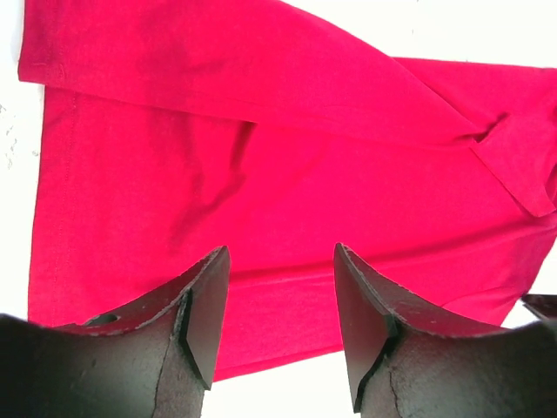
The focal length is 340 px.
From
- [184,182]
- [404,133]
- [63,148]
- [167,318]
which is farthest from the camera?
[404,133]

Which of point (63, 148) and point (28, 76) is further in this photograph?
point (63, 148)

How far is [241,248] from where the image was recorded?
11.77 inches

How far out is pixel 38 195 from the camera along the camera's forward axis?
227mm

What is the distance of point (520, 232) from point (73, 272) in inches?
20.15

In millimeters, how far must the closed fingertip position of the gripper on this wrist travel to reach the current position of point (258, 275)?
169

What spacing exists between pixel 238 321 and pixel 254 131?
0.173m

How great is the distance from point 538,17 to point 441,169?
7.86 inches

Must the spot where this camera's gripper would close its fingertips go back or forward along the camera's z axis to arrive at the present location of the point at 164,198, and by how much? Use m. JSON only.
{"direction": "forward", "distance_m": 0.112}

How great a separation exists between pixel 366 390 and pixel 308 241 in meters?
0.234

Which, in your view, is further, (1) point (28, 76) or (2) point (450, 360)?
(1) point (28, 76)

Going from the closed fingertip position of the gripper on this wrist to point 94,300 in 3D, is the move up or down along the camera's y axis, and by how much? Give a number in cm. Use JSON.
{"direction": "down", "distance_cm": 5.1}

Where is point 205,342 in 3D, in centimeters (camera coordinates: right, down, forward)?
(-2.4, 4.0, 10.4)

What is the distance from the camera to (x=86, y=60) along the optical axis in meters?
0.215

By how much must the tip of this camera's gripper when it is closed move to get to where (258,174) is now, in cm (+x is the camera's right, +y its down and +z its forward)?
(-1.9, -4.9, 13.6)

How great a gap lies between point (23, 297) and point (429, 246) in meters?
0.388

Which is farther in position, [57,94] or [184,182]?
[184,182]

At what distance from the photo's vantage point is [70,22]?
205 millimetres

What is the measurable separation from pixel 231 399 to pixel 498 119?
418mm

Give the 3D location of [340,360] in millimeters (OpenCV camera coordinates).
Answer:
(66, 171, 388)

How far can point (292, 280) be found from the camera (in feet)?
1.074

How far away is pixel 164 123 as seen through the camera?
246mm

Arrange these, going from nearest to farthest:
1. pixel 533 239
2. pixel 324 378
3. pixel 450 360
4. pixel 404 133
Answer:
pixel 450 360
pixel 404 133
pixel 324 378
pixel 533 239

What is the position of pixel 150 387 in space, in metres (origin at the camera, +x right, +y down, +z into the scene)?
(-0.025, 0.034, 0.064)

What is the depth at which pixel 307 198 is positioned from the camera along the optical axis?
311 millimetres

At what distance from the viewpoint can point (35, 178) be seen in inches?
8.94

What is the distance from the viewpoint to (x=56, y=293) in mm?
247
